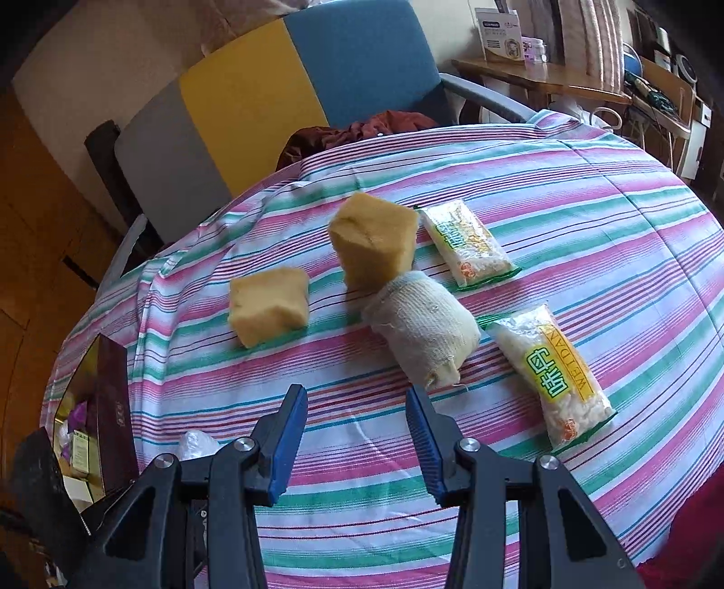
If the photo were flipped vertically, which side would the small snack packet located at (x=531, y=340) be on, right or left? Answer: Right.
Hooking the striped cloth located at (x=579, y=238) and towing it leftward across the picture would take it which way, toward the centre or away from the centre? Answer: Toward the centre.
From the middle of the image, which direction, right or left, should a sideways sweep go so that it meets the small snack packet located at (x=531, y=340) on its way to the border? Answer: Right.
